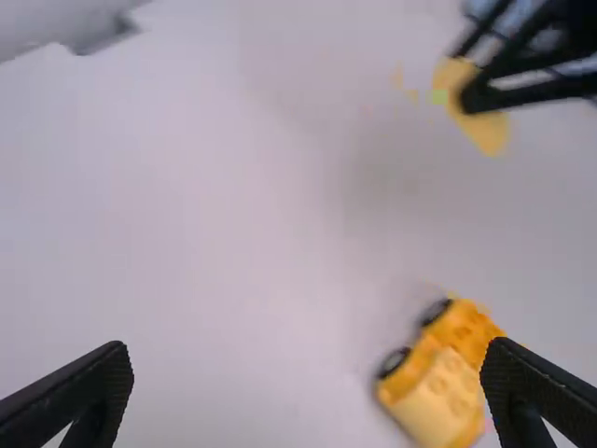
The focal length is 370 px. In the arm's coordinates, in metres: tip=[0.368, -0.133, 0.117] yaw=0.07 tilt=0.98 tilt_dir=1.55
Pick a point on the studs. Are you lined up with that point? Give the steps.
Studs: pixel (456, 404)
Spot straight below the gripper: (279, 402)
Error right in the image: about 0.098 m
Error up in the image: about -0.004 m
Image right, in the arm's axes = (cos(yaw), sin(yaw)) = (cos(0.07), sin(0.07)) = (0.998, 0.070)
Image up, in the arm's axes = (-sin(yaw), cos(yaw)) = (-0.070, 0.998)
Move = error right * image right + error up * image up = 0.098 * (0.998, 0.070) + (-0.004) * (-0.070, 0.998) = (0.098, 0.003) m
New position = tip + move = (0.368, -0.133) + (0.098, 0.003) = (0.466, -0.130) m
Length of the move = sqrt(0.098^2 + 0.003^2) = 0.098 m
Lined up (within 0.02 m)? 0.098 >= 0.02, so no
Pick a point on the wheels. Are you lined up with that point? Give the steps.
Wheels: pixel (395, 363)
Spot straight below the gripper: (279, 402)
Error right in the image: about 0.073 m
Error up in the image: about 0.022 m
Image right, in the arm's axes = (cos(yaw), sin(yaw)) = (cos(0.07), sin(0.07)) = (0.998, 0.070)
Image up, in the arm's axes = (-sin(yaw), cos(yaw)) = (-0.070, 0.998)
Move = error right * image right + error up * image up = 0.073 * (0.998, 0.070) + 0.022 * (-0.070, 0.998) = (0.071, 0.027) m
New position = tip + move = (0.368, -0.133) + (0.071, 0.027) = (0.439, -0.106) m
Length of the move = sqrt(0.071^2 + 0.027^2) = 0.076 m
Lined up (within 0.02 m)? 0.076 >= 0.02, so no
